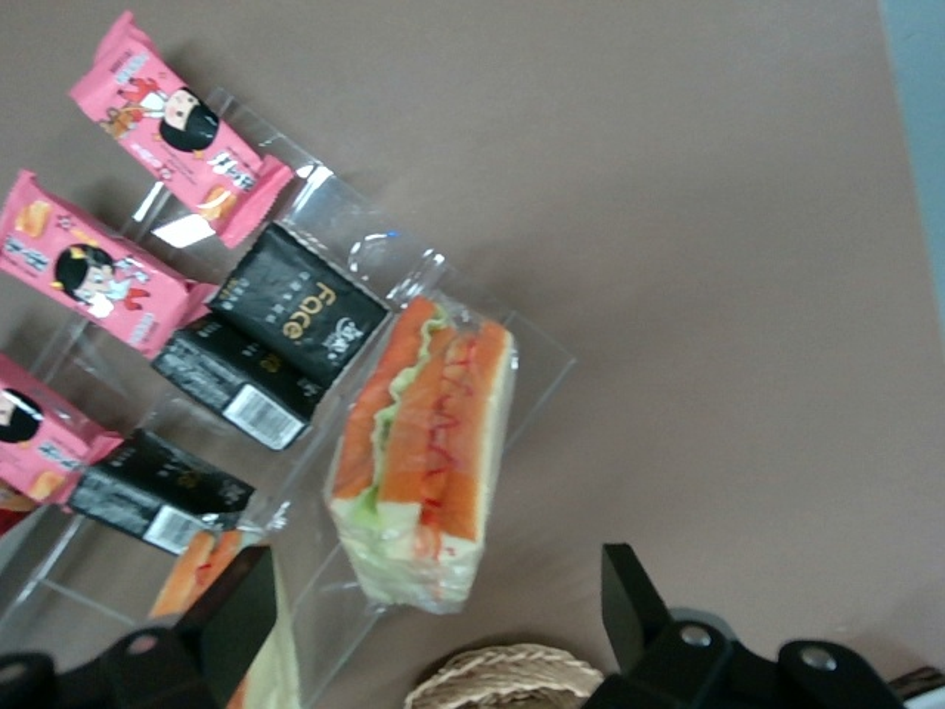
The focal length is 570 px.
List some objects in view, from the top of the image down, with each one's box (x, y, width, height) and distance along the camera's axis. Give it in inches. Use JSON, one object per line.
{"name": "pink snack packet", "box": [69, 12, 223, 236], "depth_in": 11.7}
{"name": "clear plastic tray", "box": [0, 90, 573, 616], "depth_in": 16.4}
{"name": "pink snack packet", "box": [0, 171, 217, 188], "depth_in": 12.2}
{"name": "black snack packet", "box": [210, 223, 178, 165], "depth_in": 10.9}
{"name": "packaged hot dog bun", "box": [328, 297, 189, 316], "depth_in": 6.8}
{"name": "black snack packet", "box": [152, 315, 173, 136], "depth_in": 10.3}
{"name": "pink snack packet", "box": [0, 353, 123, 151], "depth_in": 13.1}
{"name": "black snack packet", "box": [68, 428, 186, 126], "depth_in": 10.7}
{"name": "packaged hot dog bun", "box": [151, 530, 149, 179], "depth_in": 9.0}
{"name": "woven straw basket", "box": [405, 644, 197, 65], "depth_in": 17.1}

